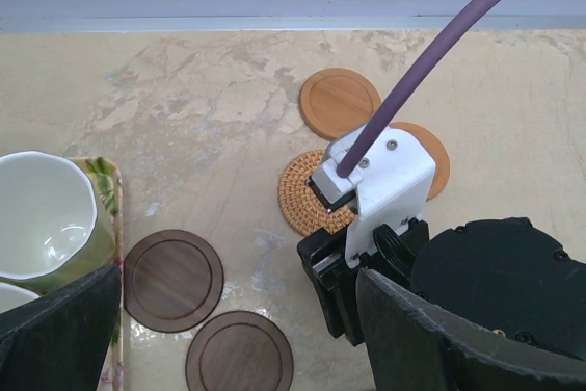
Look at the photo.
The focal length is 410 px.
To slide the dark coaster seen at (174, 269) away from the centre of the photo, which side of it should you push on, left or right? Return JSON.
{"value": "right"}
Swinging the camera left or right: which one points it more away from the dark coaster seen at (174, 269)? Return JSON.
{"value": "right"}
